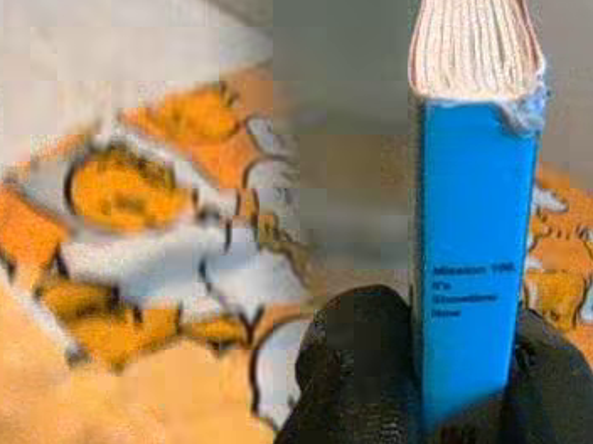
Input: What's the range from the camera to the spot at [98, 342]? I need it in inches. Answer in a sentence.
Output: The estimated depth of the spot at [98, 342] from the camera is 18 inches.
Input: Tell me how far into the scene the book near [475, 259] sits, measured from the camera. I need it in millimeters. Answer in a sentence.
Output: The distance from the camera to the book near [475, 259] is 65 millimeters.
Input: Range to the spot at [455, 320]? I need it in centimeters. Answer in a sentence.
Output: The spot at [455, 320] appears at a camera distance of 7 centimeters.
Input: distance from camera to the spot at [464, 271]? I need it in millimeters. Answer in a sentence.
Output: The distance from the camera to the spot at [464, 271] is 66 millimeters.
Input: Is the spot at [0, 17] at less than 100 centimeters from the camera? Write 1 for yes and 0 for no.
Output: 1
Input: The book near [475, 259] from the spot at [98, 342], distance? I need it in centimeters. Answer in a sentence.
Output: distance from the book near [475, 259] to the spot at [98, 342] is roughly 42 centimeters
